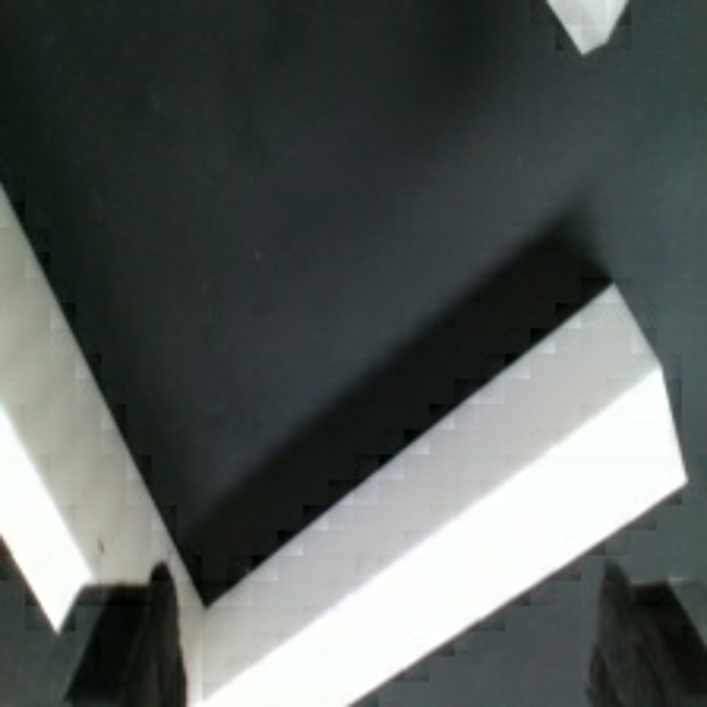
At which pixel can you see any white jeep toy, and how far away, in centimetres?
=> I can't see the white jeep toy here.
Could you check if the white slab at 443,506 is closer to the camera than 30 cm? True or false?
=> True
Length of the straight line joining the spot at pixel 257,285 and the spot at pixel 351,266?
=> ~2.9 cm
